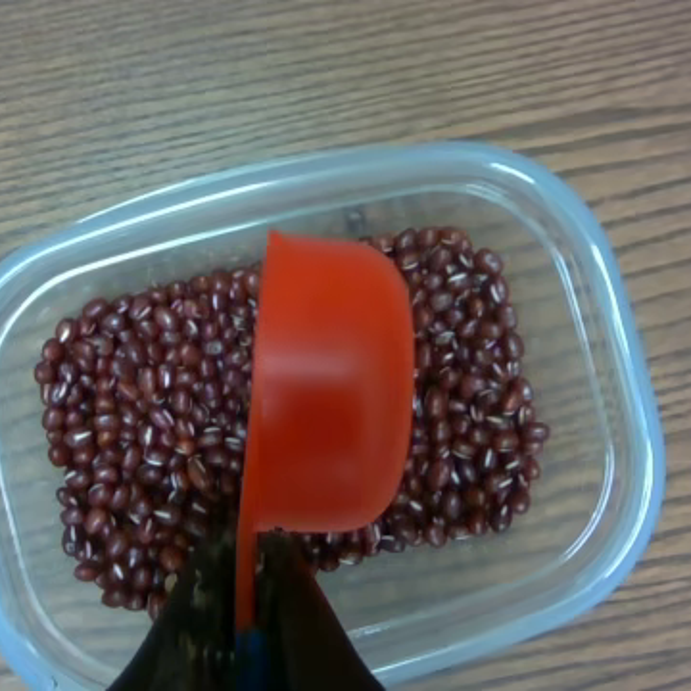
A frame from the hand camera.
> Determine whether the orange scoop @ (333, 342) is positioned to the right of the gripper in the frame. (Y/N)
Y
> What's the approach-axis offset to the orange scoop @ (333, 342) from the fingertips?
Approx. 2.7cm.
